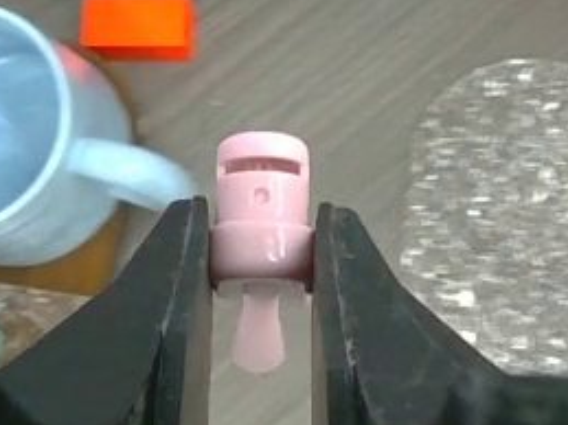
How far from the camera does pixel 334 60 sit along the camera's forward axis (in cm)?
46.4

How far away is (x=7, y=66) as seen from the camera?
0.430 metres

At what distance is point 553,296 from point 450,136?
87mm

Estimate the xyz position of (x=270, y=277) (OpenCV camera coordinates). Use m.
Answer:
(-0.002, 0.008, 0.129)

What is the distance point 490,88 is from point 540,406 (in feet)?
1.435

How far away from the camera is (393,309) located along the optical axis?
9.8 cm

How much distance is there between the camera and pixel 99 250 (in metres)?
0.430

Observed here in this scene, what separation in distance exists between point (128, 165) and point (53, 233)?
5.7 cm

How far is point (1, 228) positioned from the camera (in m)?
0.354

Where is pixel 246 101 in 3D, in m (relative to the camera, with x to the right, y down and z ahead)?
(-0.018, -0.055, 0.464)

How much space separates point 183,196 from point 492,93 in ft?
0.563

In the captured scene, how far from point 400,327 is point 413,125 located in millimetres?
371

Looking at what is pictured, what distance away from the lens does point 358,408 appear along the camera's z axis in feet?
0.238

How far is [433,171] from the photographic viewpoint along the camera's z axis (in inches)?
17.86

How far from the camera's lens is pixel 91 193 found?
390 millimetres

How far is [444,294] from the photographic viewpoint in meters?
0.445

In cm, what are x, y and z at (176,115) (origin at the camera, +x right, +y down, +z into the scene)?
(-5.3, -4.9, 46.5)
